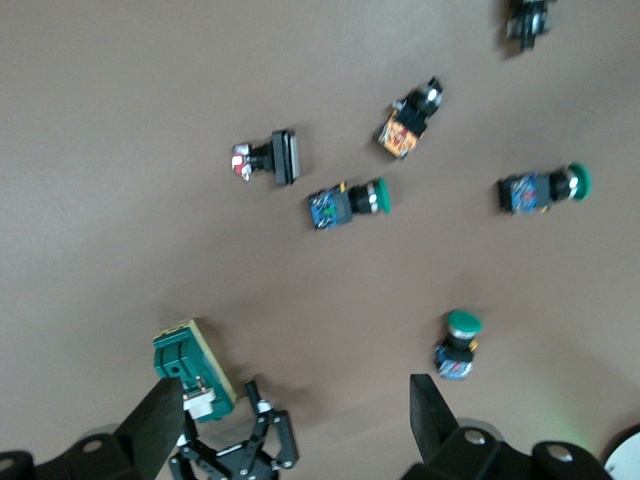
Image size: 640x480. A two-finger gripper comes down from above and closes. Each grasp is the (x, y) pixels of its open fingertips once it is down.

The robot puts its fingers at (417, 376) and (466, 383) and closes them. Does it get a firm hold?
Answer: No

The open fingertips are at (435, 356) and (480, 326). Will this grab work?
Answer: No

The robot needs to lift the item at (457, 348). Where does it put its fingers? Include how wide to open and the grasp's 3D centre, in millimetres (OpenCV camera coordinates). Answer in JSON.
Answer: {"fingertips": [[431, 340], [482, 344]], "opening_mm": 63, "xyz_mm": [160, 120, 458]}

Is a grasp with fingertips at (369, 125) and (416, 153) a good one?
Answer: Yes

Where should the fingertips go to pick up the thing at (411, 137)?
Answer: [[382, 100], [432, 129]]

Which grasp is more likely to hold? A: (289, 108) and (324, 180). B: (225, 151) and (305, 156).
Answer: B

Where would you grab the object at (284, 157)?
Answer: [[257, 124], [294, 195]]

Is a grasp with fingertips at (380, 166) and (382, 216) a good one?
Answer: Yes

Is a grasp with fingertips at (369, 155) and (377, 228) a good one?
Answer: Yes

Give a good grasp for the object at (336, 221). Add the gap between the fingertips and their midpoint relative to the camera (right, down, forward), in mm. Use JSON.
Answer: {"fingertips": [[340, 171], [353, 225]], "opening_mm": 59, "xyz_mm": [25, -44, 397]}

